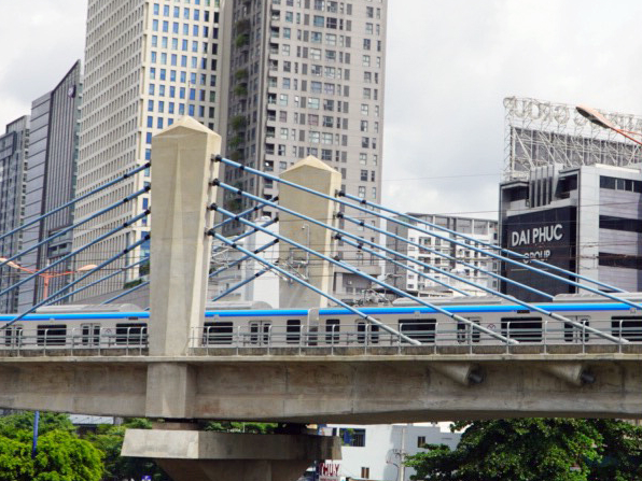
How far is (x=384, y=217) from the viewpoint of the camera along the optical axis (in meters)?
52.4

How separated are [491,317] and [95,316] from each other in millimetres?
18533

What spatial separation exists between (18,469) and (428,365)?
35.9 m

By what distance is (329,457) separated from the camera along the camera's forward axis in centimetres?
4886

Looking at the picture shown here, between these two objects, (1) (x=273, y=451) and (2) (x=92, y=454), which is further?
(2) (x=92, y=454)

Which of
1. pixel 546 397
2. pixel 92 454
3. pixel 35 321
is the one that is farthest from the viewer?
pixel 92 454

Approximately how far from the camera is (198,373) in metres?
46.2

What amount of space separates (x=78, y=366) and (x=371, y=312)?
35.4 feet

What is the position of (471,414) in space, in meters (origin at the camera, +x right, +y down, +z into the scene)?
(4.68, 5.42, 41.54)

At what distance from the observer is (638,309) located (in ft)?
138

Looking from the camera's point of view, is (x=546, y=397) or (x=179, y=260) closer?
(x=546, y=397)

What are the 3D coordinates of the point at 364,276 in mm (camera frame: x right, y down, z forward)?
(1318, 1068, 39961)

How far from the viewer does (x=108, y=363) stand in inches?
1864

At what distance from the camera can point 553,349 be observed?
127 feet

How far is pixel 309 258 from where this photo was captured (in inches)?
2169

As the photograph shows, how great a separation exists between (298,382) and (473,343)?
6.62m

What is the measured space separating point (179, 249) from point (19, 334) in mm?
12934

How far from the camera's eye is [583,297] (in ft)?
156

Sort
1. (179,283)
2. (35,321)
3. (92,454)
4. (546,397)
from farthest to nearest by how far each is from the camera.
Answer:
(92,454) → (35,321) → (179,283) → (546,397)

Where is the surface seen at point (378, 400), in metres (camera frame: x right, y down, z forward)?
(1.82, 5.02, 41.87)

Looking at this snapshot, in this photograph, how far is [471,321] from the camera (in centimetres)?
3945

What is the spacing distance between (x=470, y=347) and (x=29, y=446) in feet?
134

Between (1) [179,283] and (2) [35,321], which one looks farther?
(2) [35,321]
